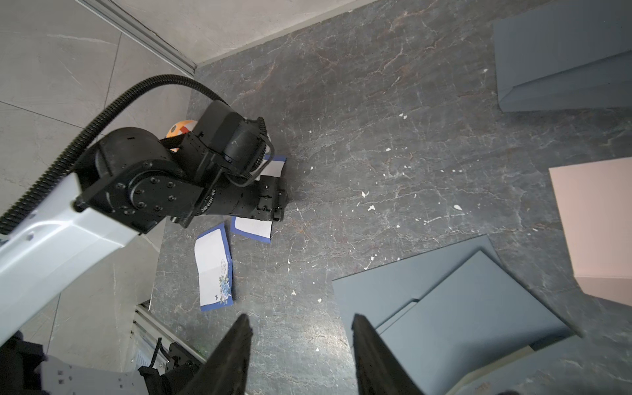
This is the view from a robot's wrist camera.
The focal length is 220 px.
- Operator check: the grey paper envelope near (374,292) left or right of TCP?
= right
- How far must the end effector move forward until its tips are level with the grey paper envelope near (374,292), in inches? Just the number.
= 6.8
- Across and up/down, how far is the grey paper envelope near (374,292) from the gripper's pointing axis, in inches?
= 4.0 right / 6.9 down
